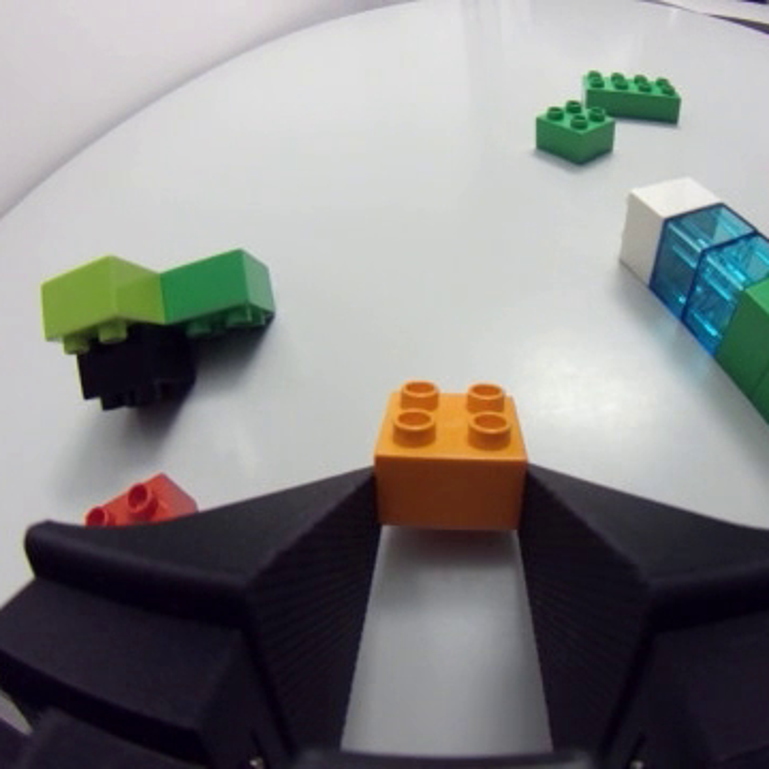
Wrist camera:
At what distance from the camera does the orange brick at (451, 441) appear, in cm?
Its depth is about 10 centimeters.
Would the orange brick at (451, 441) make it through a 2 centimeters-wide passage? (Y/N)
N
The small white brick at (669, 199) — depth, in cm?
It's 15 centimeters away.
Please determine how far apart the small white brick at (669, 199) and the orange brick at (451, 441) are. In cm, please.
Just about 12 centimeters.
